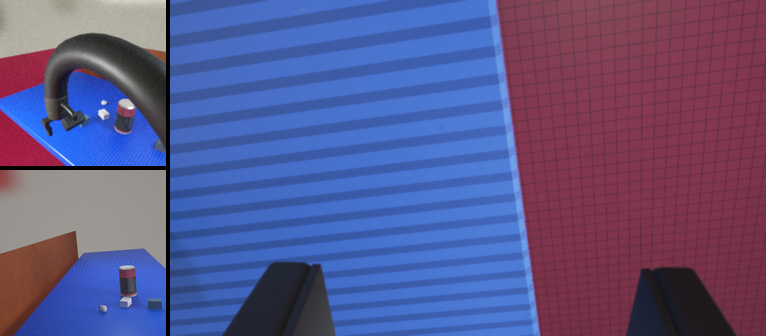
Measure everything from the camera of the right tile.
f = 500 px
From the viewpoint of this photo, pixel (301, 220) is 19.8 centimeters away.
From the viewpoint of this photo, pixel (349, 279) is 21.3 centimeters away.
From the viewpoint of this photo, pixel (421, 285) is 21.3 centimeters away.
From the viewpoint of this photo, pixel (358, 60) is 16.5 centimeters away.
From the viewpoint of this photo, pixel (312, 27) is 16.0 centimeters away.
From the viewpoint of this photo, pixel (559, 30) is 109.0 centimeters away.
